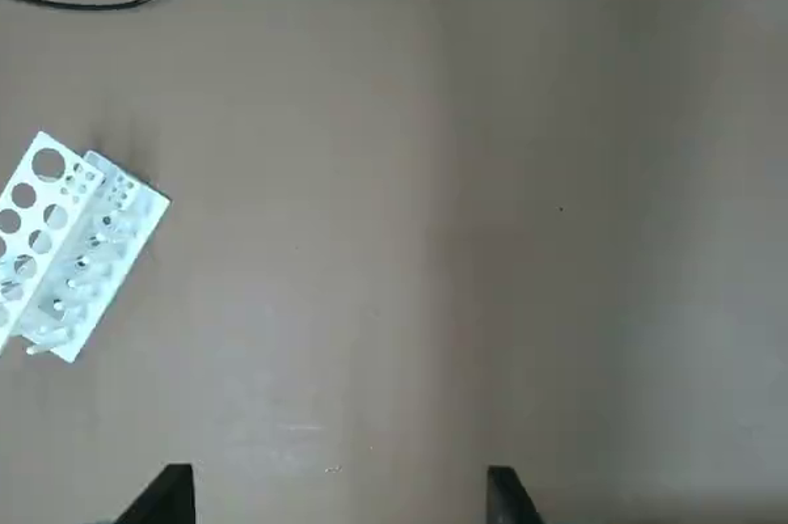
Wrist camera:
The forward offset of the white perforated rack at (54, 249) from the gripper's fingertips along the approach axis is 317 mm.
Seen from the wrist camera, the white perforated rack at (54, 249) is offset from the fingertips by 290 mm to the left.
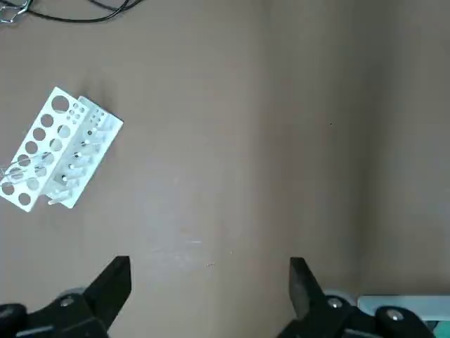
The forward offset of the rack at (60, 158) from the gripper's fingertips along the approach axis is 325 mm.
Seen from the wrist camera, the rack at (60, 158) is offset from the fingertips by 291 mm to the left.
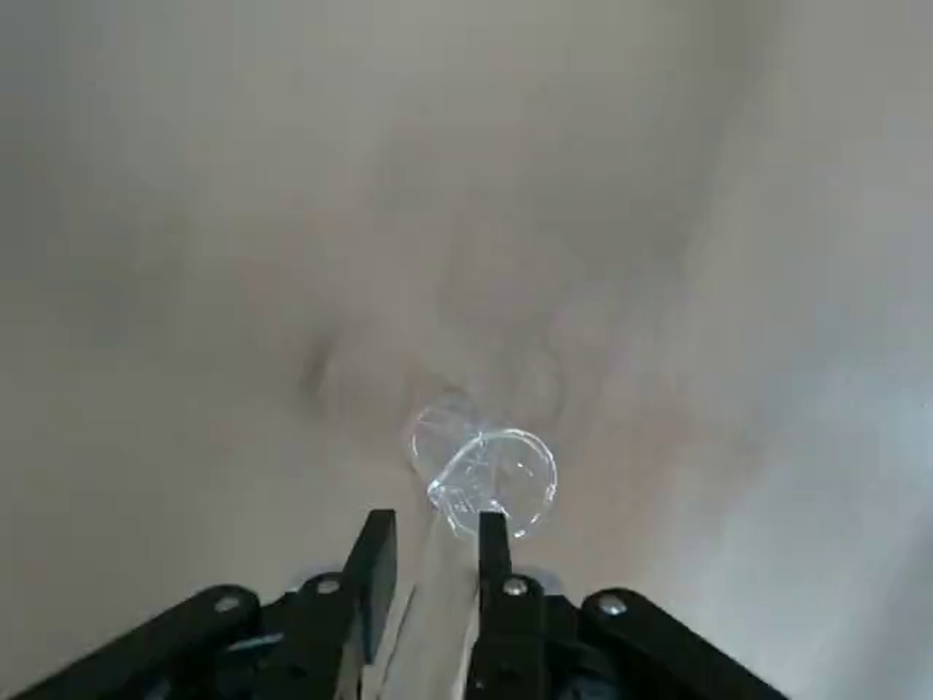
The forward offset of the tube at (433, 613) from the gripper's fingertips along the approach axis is 123 mm.
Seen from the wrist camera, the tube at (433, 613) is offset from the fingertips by 12 mm to the left.
